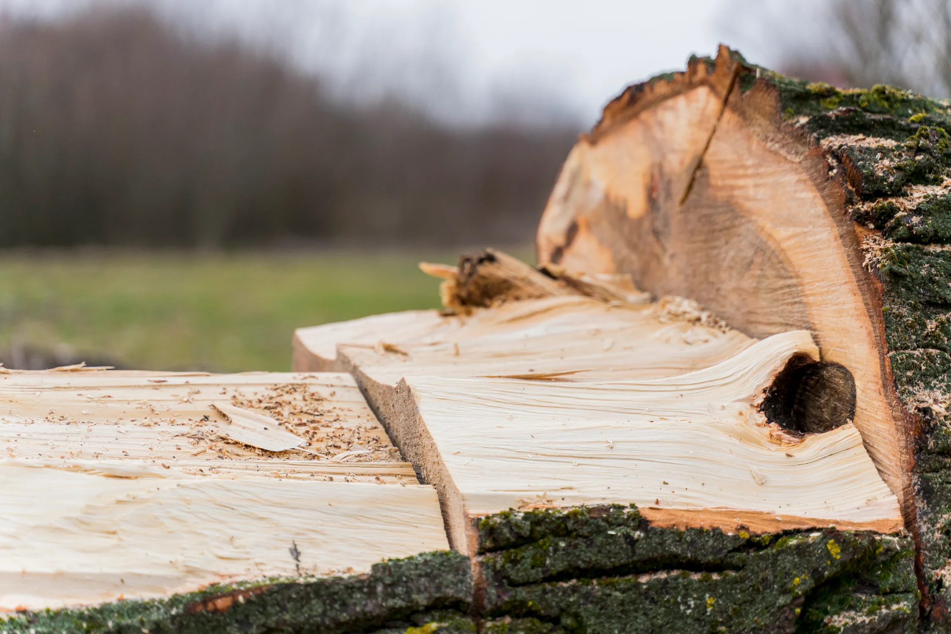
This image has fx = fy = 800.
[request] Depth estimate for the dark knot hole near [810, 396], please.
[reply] 612mm
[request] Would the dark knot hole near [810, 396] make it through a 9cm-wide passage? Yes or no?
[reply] yes
